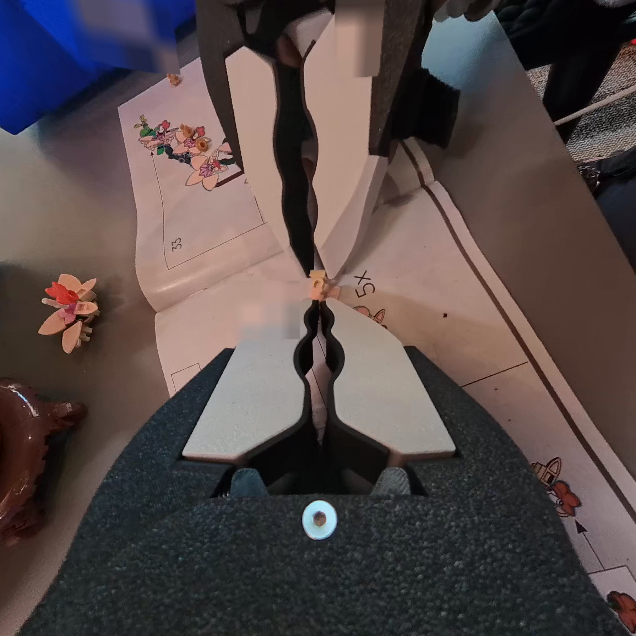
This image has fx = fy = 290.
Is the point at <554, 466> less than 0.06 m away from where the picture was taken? No
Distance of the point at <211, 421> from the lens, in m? 0.071 m
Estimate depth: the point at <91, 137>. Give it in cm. 23.7 cm
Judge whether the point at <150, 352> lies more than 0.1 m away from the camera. Yes
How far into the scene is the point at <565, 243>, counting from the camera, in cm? 13.0 cm
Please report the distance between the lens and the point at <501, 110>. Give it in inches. 6.1 in
